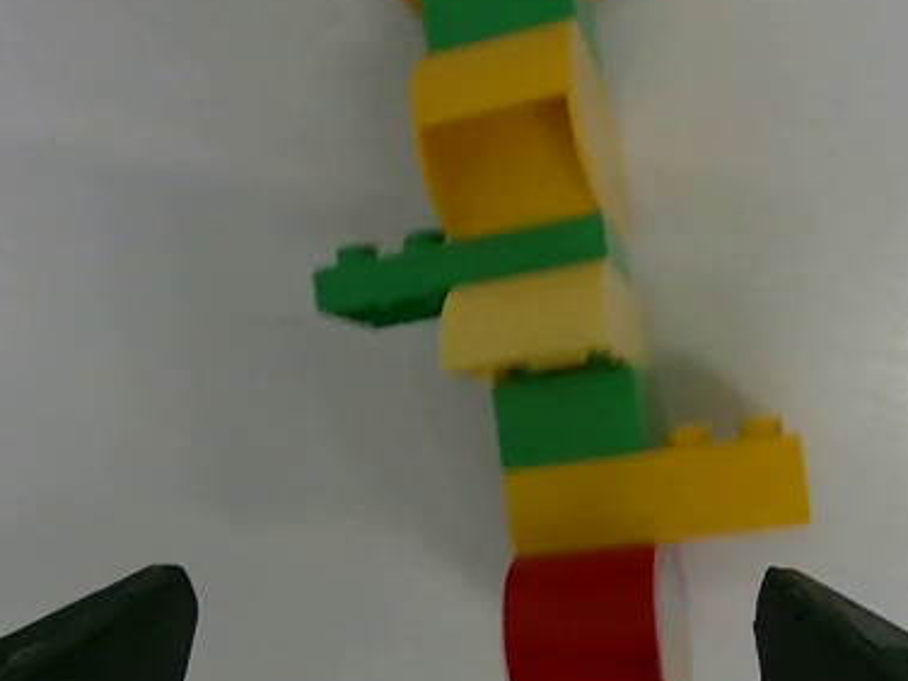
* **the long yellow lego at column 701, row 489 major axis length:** 6.2 centimetres
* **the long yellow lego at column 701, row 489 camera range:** 19.6 centimetres
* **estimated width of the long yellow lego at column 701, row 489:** 1.9 centimetres
